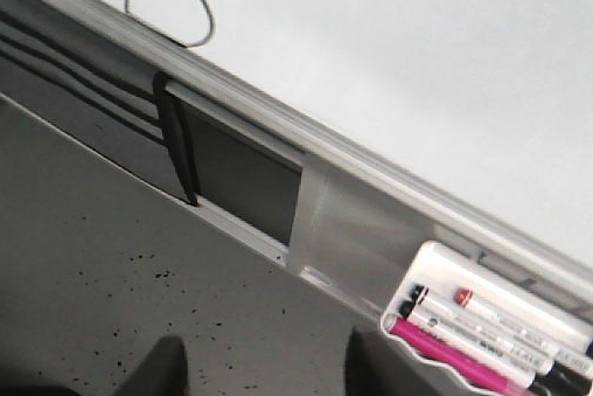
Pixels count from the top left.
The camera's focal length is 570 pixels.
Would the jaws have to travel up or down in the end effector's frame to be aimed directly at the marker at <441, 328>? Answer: Down.
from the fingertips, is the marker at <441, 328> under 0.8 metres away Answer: Yep.
